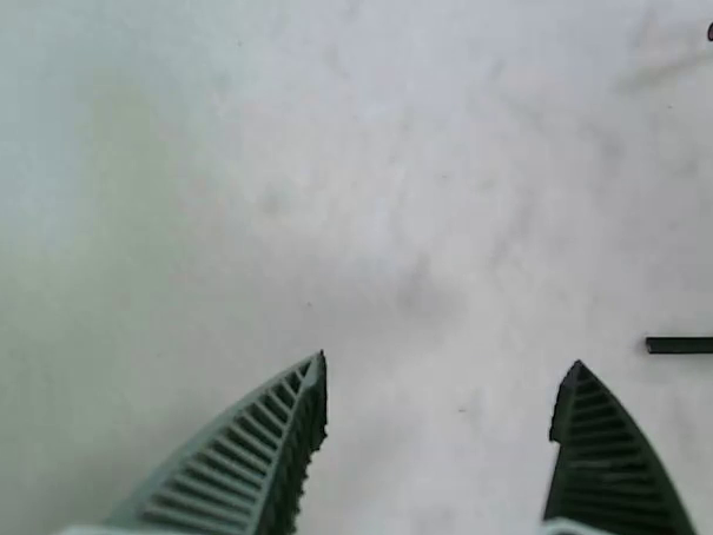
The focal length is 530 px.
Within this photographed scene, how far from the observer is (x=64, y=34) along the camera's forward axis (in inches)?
6.45

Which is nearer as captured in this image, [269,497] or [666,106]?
[269,497]

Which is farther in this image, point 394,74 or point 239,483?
point 394,74

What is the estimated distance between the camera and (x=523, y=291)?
152 millimetres

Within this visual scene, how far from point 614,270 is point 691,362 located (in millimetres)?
32

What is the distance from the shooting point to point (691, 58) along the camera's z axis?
6.09 inches

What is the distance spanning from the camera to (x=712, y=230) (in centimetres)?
15.1

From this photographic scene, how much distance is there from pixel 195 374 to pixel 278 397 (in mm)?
52

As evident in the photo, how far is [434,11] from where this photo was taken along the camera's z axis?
0.16 m

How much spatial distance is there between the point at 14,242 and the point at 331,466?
0.11 m

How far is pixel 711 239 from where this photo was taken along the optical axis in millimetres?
151

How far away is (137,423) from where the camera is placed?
151 mm

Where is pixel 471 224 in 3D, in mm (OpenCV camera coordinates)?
(33, -12, 154)

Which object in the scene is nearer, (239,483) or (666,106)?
(239,483)

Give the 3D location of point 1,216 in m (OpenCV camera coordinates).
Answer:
(-0.106, -0.015, 0.159)

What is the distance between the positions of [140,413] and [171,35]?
112 mm

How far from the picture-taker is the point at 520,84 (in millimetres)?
156

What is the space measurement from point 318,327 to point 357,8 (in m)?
0.10

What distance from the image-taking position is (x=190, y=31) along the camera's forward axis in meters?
0.16

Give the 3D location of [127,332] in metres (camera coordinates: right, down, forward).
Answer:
(-0.066, 0.019, 0.154)

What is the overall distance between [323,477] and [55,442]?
7.6cm
